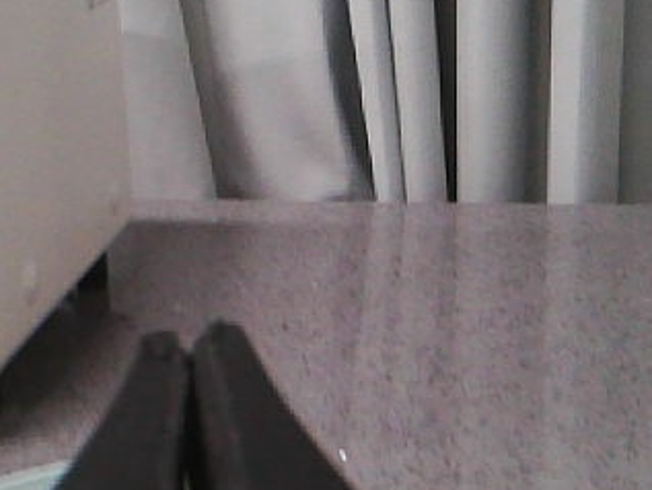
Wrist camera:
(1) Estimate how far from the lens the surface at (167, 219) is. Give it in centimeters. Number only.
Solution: 67
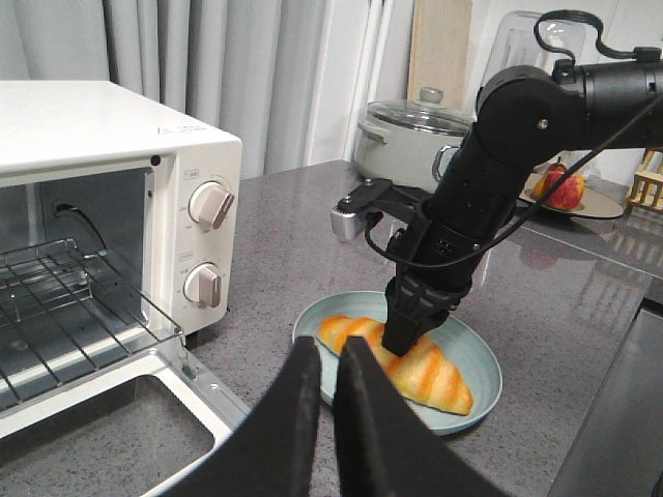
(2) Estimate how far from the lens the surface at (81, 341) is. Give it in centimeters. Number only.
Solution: 40
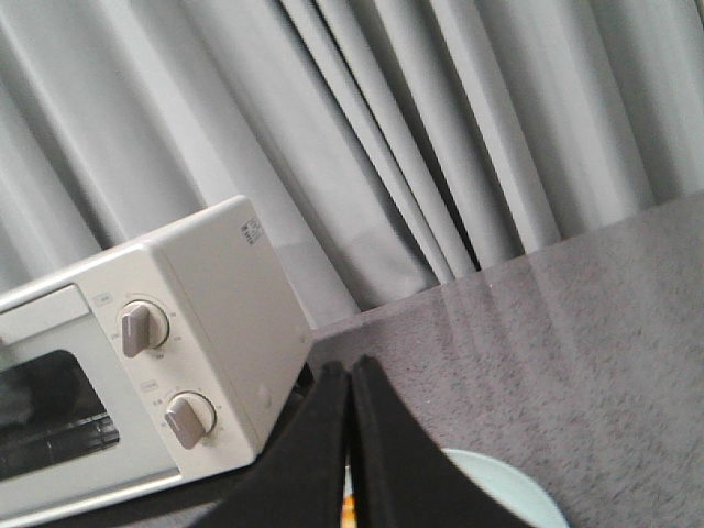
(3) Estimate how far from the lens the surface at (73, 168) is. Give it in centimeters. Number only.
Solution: 74
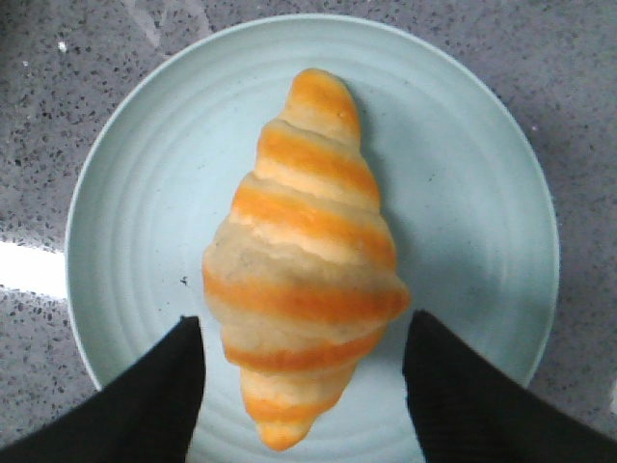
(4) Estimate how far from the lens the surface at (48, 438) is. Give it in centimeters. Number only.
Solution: 7
